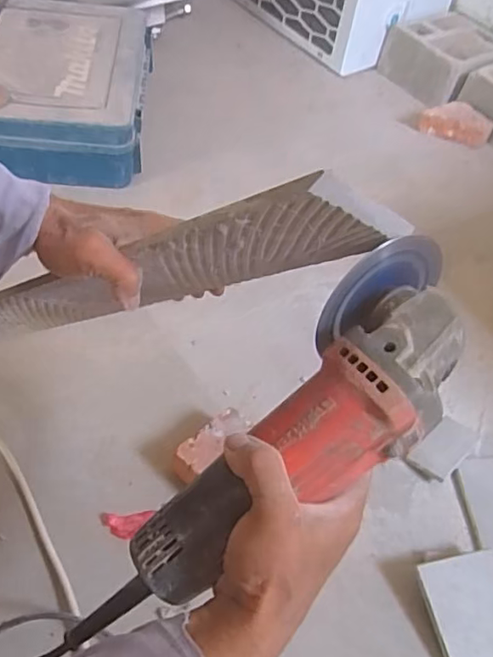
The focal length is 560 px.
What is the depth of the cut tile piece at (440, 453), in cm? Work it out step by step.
Endpoints: (467, 426), (419, 474)
Actual size ≈ 8.6 cm
Size in the image = √((467 − 419)² + (474 − 426)²) = 68 px
Depth = focal length × actual size / size in the image = 560 × 8.6 / 68 = 70.8 cm
